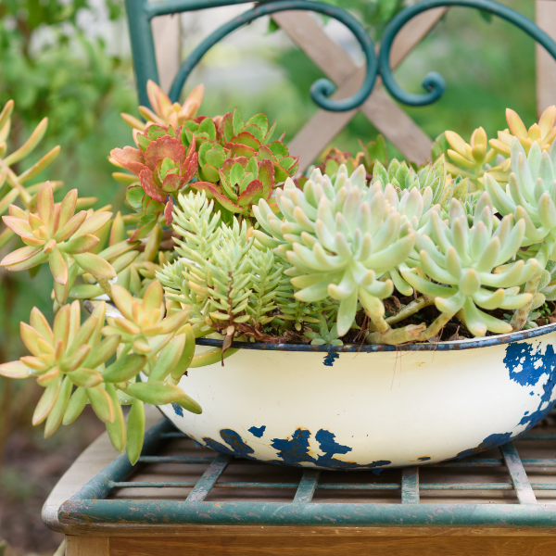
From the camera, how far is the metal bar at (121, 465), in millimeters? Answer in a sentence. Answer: The metal bar at (121, 465) has a depth from the camera of 647 mm.
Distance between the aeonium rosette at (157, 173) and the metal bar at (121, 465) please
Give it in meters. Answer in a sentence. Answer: The straight-line distance between the aeonium rosette at (157, 173) and the metal bar at (121, 465) is 0.218 m.
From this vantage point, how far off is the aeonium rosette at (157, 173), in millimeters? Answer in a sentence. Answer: The aeonium rosette at (157, 173) appears at a camera distance of 618 mm.
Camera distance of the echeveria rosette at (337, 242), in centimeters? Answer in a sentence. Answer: Along the camera's viewing axis, the echeveria rosette at (337, 242) is 48.8 cm out.
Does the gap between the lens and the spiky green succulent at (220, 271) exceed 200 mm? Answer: yes
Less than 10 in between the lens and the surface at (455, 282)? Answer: no
